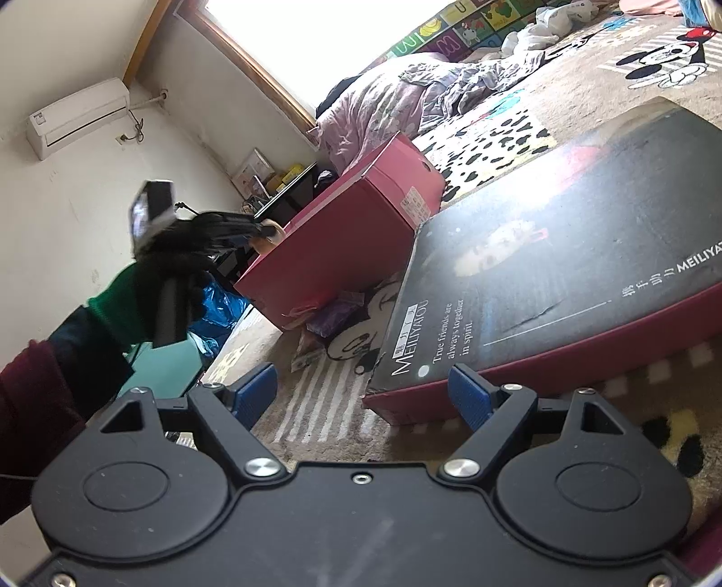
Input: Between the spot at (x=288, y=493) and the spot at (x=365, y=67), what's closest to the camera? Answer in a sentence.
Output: Looking at the spot at (x=288, y=493) and the spot at (x=365, y=67), the camera sits closer to the spot at (x=288, y=493).
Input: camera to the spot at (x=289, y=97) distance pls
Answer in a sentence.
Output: The depth at the spot at (x=289, y=97) is 1.86 m.
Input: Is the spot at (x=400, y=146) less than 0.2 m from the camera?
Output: no
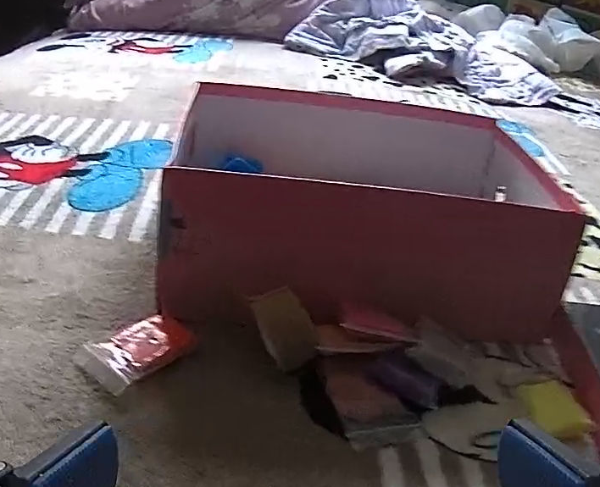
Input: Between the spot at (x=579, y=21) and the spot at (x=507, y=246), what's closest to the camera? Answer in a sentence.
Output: Looking at the spot at (x=579, y=21) and the spot at (x=507, y=246), the camera sits closer to the spot at (x=507, y=246).
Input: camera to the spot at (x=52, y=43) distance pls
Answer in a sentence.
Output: The depth at the spot at (x=52, y=43) is 1.16 m.
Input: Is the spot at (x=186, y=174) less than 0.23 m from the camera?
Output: no
